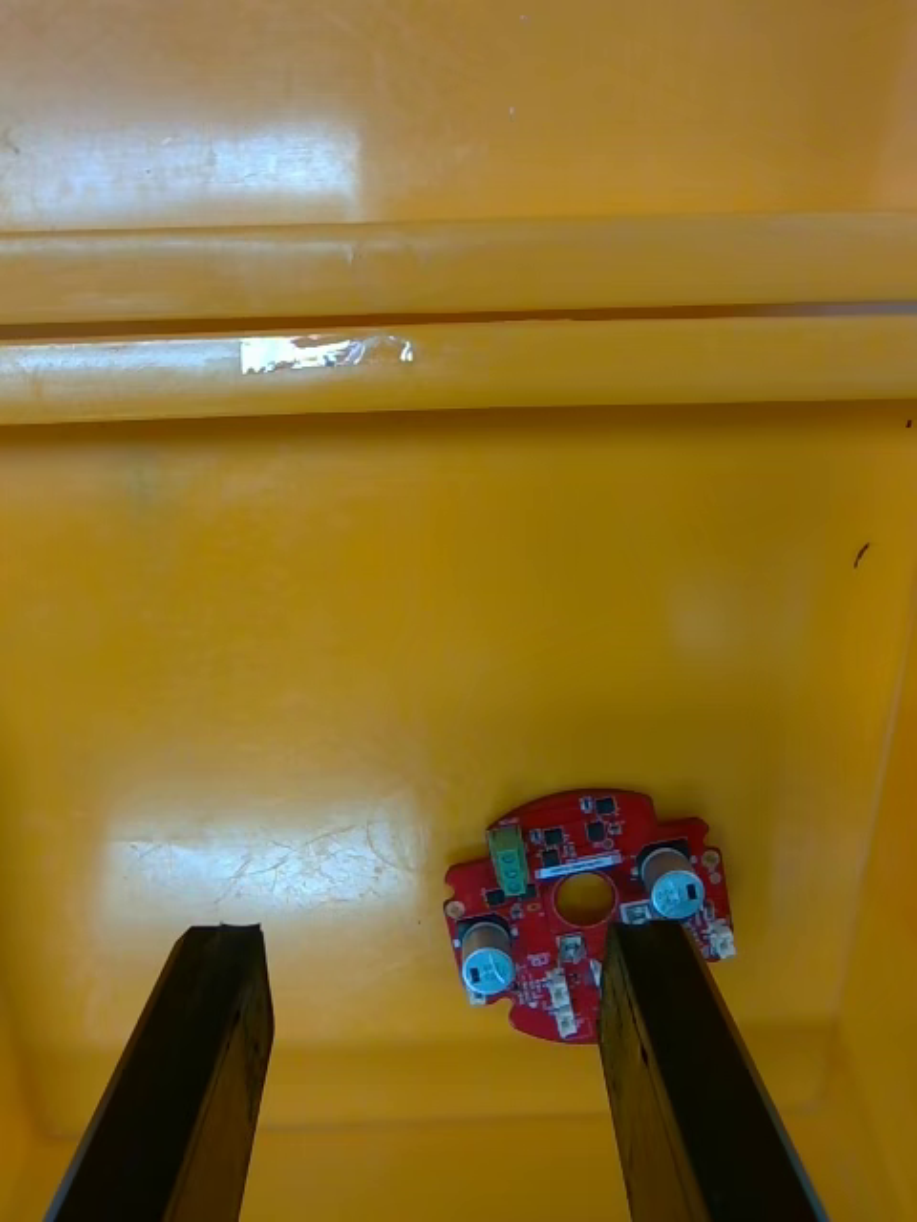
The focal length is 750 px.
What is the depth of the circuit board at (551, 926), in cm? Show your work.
Actual size ≈ 9.1 cm
Opposite edges: (464, 982), (707, 829)
Size in pixels = √((707 - 464)² + (982 - 829)²) = 287 px
Depth = focal length · actual size / size in pixels = 750 · 9.1 / 287 = 23.8 cm
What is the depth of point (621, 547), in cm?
21.4
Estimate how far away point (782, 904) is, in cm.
25.4
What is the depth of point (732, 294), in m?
0.133
